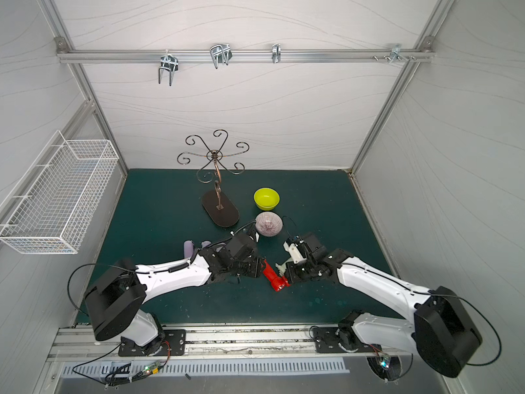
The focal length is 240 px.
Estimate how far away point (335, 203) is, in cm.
111.7
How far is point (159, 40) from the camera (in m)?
0.811
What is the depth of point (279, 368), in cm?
71.1
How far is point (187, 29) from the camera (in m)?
0.785
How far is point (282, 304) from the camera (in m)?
0.827
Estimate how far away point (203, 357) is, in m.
0.728
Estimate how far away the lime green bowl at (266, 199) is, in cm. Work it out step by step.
Opposite edges: (254, 199), (279, 199)
Actual size ≈ 11.4 cm
Size in pixels = 279 - 254 = 25 px
Depth = focal length · actual size / size in pixels = 240 · 11.4 / 25 = 109.4 cm
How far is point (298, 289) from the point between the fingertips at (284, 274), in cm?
7.0
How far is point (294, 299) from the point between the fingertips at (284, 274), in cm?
9.2
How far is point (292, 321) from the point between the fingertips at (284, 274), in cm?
14.9
